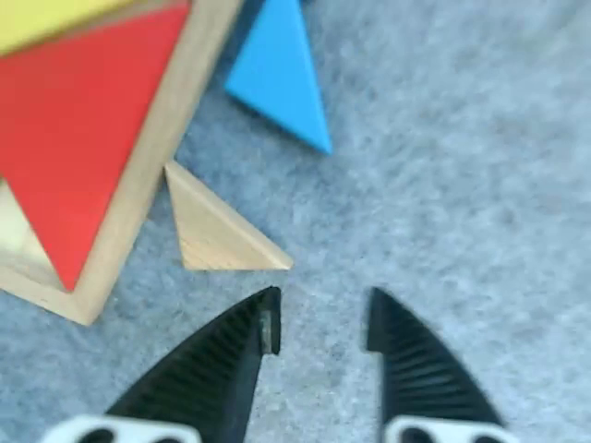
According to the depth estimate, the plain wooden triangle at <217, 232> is 12.7cm from the camera.
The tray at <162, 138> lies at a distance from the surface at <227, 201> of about 2.8cm.
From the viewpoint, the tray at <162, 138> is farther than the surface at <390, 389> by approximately 3.0cm.
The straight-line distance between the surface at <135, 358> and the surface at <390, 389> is 10.8cm.
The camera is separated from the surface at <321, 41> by 11.4cm.
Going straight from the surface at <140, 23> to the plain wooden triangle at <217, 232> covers 5.9cm.
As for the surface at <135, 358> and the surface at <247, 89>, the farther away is the surface at <135, 358>.
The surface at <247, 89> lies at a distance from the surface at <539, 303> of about 12.0cm.
